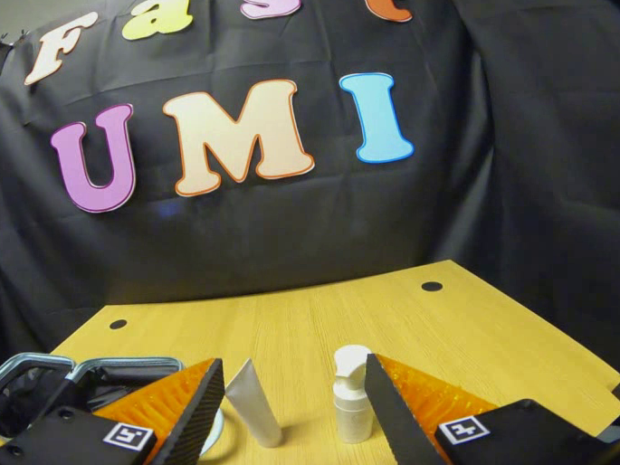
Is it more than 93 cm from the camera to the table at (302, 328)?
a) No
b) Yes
a) No
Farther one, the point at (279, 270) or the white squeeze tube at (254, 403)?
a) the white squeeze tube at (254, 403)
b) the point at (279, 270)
b) the point at (279, 270)
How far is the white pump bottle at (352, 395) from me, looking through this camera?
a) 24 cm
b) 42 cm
a) 24 cm
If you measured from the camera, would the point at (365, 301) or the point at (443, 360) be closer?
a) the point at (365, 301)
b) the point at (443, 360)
b) the point at (443, 360)
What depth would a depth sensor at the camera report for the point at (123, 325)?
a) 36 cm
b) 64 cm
b) 64 cm
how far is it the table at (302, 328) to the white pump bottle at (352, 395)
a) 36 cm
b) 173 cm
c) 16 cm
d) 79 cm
a) 36 cm
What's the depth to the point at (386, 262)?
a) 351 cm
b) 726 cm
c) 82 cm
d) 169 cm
c) 82 cm
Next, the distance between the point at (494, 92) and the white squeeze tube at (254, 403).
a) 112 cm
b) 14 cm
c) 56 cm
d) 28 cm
a) 112 cm
